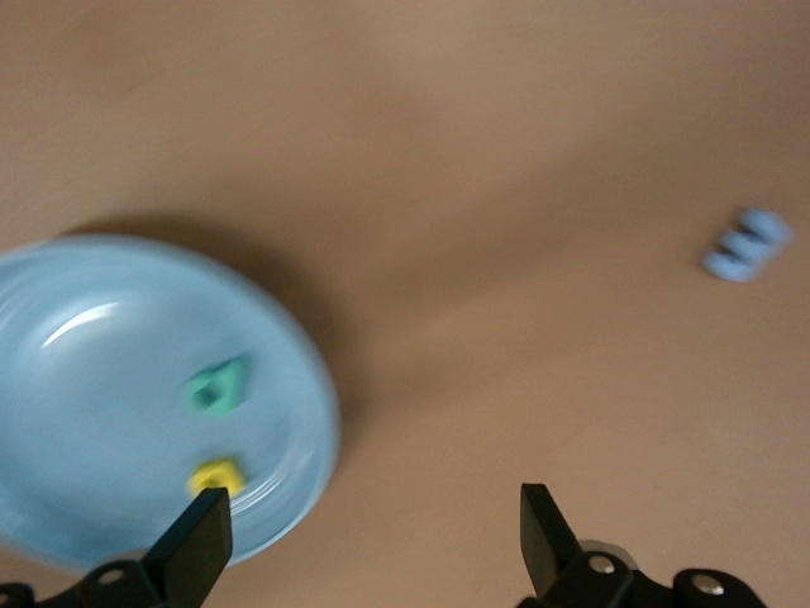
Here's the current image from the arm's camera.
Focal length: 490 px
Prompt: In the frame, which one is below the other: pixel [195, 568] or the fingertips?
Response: In the frame, pixel [195, 568] is below the fingertips.

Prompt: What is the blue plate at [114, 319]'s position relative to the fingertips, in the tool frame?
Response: Move 5.3 inches left, 2.0 inches up and 3.1 inches forward.

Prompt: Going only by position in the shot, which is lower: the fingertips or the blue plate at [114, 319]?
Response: The fingertips are lower in the shot.

